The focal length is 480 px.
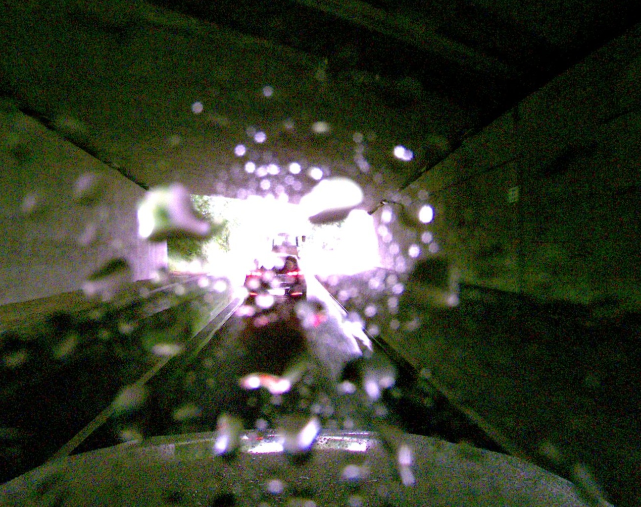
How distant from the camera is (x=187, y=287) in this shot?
20259mm

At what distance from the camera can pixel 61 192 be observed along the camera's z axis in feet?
49.8

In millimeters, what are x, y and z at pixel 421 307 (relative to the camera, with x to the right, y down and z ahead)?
(2301, 1244, 11683)

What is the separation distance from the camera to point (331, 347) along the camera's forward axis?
772cm

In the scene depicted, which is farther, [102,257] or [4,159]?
[102,257]

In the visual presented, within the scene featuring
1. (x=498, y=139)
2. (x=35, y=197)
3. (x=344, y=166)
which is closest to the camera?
(x=35, y=197)

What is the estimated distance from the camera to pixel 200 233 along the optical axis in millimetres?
36941

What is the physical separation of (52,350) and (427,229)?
17.9m

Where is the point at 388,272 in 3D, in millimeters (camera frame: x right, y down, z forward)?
(3572, 1037, 26931)

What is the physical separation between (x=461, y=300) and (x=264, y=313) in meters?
5.05

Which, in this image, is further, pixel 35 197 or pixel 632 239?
pixel 35 197

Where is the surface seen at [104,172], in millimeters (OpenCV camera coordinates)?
(-9136, -3346, 19228)

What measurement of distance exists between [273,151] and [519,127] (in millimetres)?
9708

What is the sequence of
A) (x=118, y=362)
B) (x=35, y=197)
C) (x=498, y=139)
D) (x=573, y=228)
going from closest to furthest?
1. (x=118, y=362)
2. (x=573, y=228)
3. (x=35, y=197)
4. (x=498, y=139)

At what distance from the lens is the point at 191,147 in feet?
61.5

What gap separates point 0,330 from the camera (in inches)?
335

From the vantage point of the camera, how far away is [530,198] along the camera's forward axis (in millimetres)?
13307

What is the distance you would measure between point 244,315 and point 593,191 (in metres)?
8.18

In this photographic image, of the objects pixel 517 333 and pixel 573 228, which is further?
pixel 573 228

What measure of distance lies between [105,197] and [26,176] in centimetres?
598

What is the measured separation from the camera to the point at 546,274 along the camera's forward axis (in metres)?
12.7

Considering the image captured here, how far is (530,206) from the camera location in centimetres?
1334

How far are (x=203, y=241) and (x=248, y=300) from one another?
26.0 m
